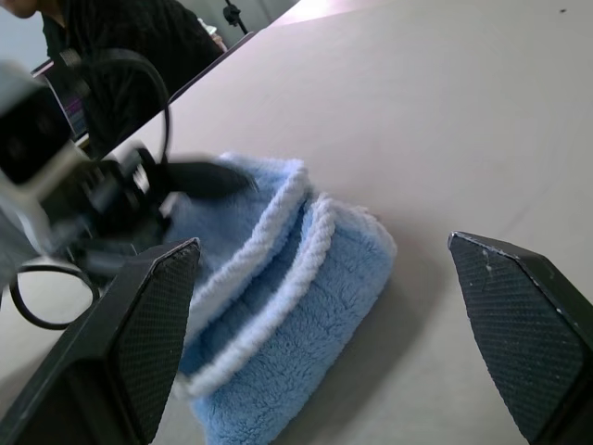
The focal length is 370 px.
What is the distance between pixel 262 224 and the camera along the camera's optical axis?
6.11 inches

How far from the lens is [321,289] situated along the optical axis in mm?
146

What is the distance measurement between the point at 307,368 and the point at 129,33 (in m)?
1.015

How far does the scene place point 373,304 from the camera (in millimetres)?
164

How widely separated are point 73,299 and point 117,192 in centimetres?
16.4

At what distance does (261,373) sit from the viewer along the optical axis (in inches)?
5.52

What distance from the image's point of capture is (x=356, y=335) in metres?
0.159

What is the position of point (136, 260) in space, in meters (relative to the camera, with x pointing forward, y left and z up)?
(0.078, 0.033, -0.008)

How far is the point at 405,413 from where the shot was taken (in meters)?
0.128

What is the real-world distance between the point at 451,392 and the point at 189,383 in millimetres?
96

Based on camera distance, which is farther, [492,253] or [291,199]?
[291,199]

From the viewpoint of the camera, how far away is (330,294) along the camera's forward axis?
0.481 feet

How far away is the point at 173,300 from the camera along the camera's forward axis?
0.082 meters

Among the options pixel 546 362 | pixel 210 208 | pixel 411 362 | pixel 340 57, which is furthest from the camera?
pixel 340 57

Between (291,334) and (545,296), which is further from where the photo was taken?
(291,334)

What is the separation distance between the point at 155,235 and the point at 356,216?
121mm

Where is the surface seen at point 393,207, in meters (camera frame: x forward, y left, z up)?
(0.198, -0.055, 0.008)

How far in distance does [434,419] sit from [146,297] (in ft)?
0.346

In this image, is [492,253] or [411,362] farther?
[411,362]

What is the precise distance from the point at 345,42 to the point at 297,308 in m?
0.343

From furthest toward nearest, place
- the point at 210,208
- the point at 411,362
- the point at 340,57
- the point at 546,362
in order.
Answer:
the point at 340,57, the point at 210,208, the point at 411,362, the point at 546,362

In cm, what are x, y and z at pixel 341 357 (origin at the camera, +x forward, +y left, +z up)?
(15.6, -2.1, -5.8)

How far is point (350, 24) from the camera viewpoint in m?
0.423
